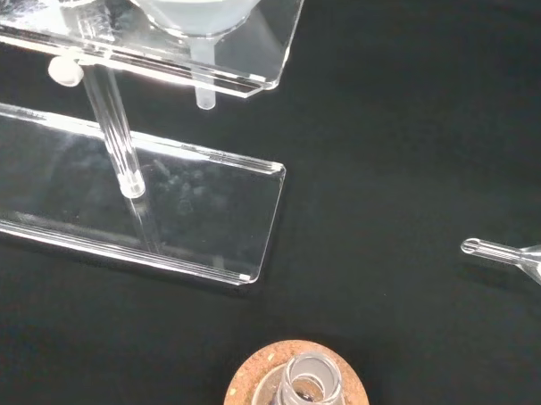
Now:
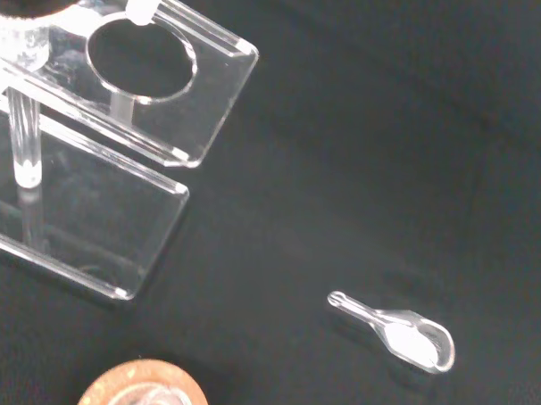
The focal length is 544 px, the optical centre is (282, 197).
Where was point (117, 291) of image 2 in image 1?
[240, 276]
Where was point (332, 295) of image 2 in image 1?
[465, 243]
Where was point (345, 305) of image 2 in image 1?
[482, 250]
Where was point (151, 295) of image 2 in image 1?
[273, 277]
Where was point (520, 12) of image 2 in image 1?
out of view
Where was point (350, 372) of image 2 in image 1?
[508, 320]
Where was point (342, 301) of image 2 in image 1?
[477, 247]
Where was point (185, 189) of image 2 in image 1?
[281, 166]
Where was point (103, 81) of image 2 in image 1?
[166, 29]
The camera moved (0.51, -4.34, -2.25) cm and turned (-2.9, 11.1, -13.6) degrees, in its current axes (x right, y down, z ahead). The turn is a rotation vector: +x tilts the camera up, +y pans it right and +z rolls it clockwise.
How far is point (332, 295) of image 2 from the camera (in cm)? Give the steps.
Same point in image 1: (465, 243)
Lens distortion: small
Without the rotation = (465, 243) rotated by (2.9, -11.1, 13.6) degrees = (342, 242)
Parallax in y = 242 − 295 = -53 px
Pixels from centre = 242 − 197 = 45 px
Depth = (focal length × move down − pixels from centre × move ahead) / parallax = (544 × (-4.34) − 45 × (-2.25)) / (-53) = (-2360.96 − (-101.25)) / (-53) = -2259.71 / (-53) = 42.6 cm
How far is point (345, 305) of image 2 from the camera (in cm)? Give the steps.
Same point in image 1: (482, 250)
Lens distortion: small
Without the rotation = (482, 250) rotated by (2.9, -11.1, 13.6) degrees = (356, 252)
Parallax in y = 252 − 305 = -53 px
Pixels from centre = 252 − 197 = 55 px
Depth = (focal length × move down − pixels from centre × move ahead) / parallax = (544 × (-4.34) − 55 × (-2.25)) / (-53) = (-2360.96 − (-123.75)) / (-53) = -2237.21 / (-53) = 42.2 cm
